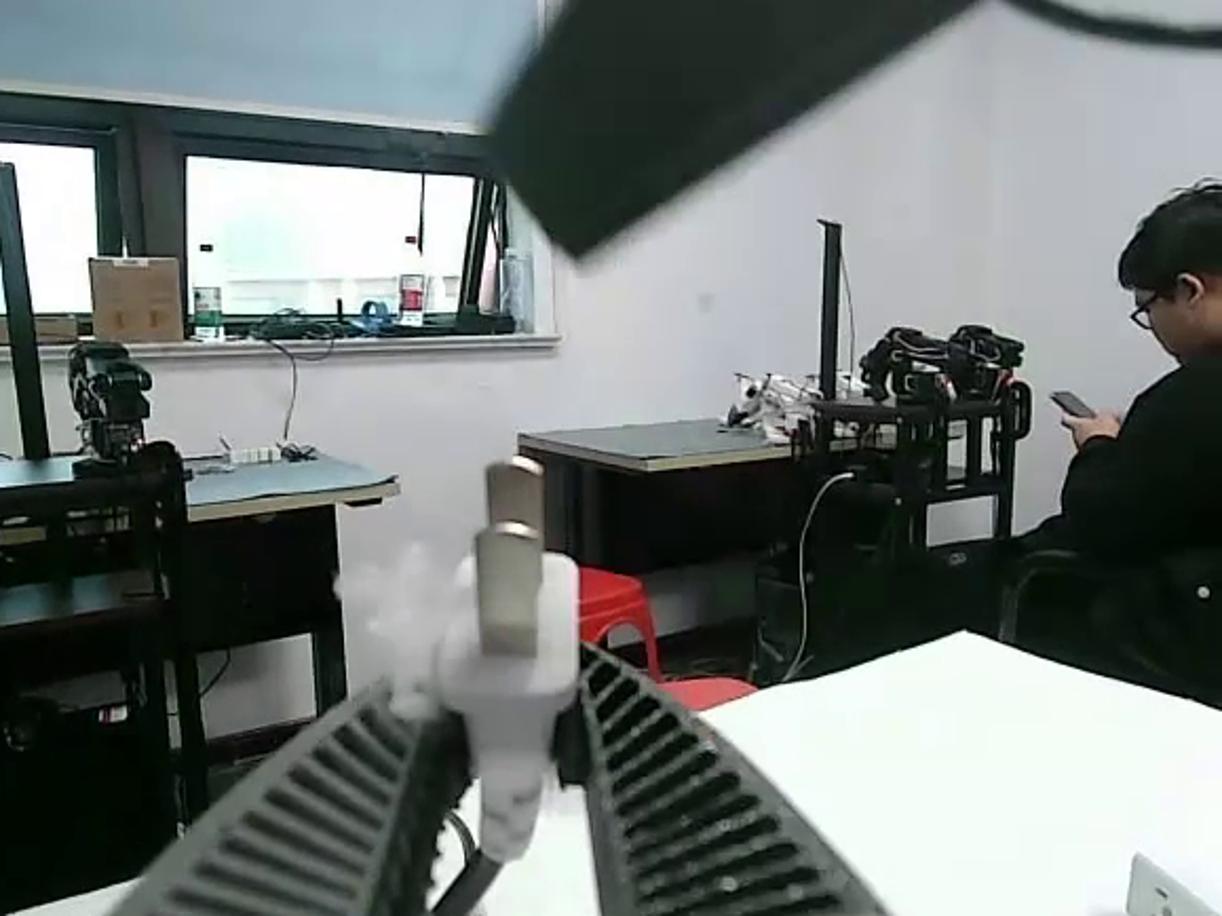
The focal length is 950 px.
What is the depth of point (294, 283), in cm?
177.0
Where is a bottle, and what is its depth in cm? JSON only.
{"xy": [414, 302], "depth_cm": 187.5}
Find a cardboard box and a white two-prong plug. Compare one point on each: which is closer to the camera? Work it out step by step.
Cardboard box: pixel (136, 296), depth ≈ 152.7 cm
White two-prong plug: pixel (501, 638), depth ≈ 11.4 cm
Comparison: 11.4 < 152.7
Answer: white two-prong plug
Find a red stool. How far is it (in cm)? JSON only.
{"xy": [615, 602], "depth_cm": 148.3}
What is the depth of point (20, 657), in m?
1.07
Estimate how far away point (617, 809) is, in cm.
9.7
